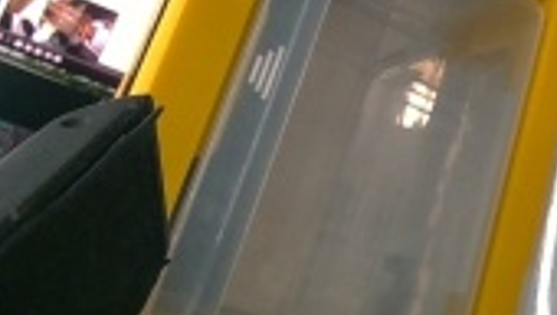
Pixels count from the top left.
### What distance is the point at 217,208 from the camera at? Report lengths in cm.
16.2 cm

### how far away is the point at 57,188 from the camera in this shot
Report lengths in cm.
7.6 cm

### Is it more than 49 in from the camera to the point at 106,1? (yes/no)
Yes

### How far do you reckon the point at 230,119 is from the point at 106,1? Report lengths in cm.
157.8 cm

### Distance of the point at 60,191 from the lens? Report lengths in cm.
7.6 cm

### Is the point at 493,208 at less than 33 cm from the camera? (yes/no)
Yes

